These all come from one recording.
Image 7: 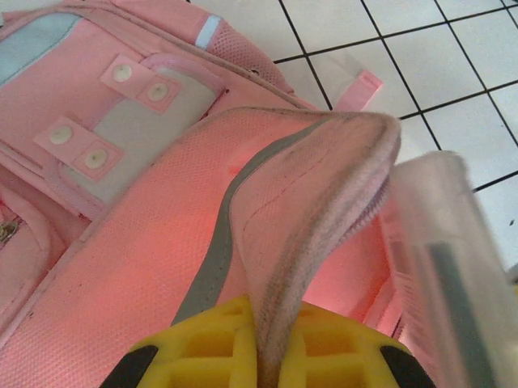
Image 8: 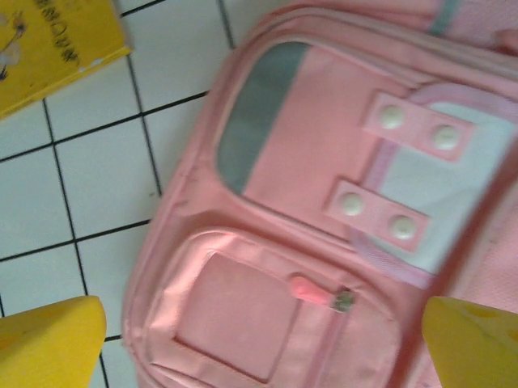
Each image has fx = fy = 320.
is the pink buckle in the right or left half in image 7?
Left

